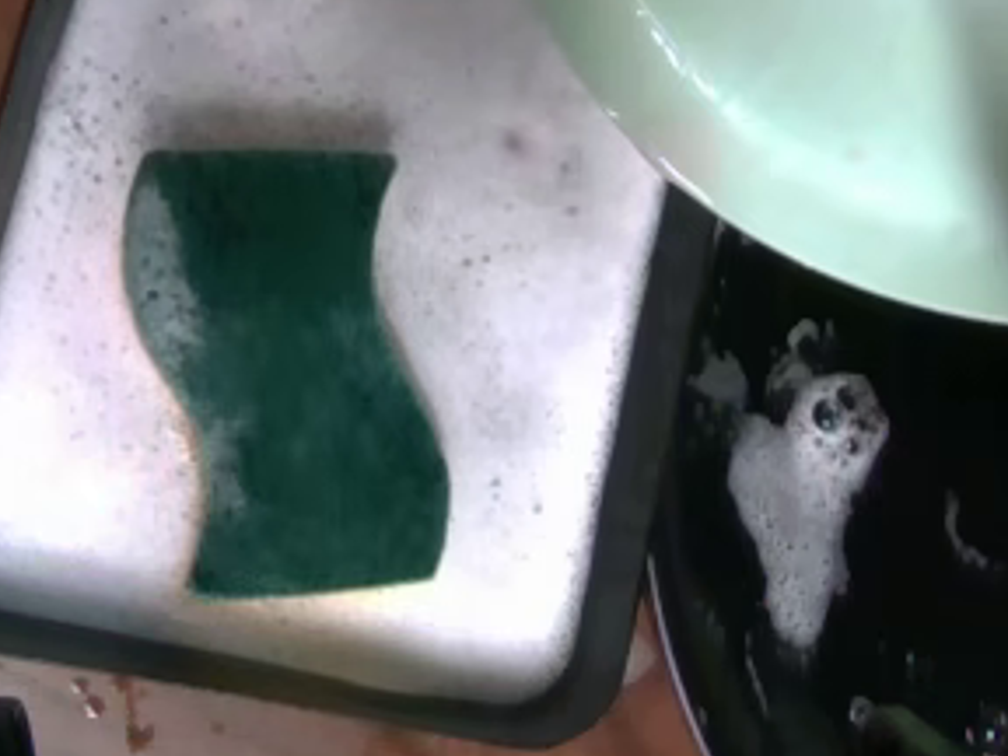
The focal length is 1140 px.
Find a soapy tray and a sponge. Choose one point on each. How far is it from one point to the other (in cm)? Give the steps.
Soapy tray: pixel (253, 684), depth ≈ 29.3 cm
Sponge: pixel (299, 362), depth ≈ 29.1 cm
Difference in the image plane ≈ 8.4 cm
Depth difference = 29.3 - 29.1 = 0.2 cm
Straight-line distance = sqrt(difference in the image plane^2 + depth difference^2) = sqrt(8.4^2 + 0.2^2) = 8.4 cm
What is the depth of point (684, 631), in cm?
33.7
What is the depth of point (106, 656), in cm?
28.4
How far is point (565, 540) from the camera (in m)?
0.33
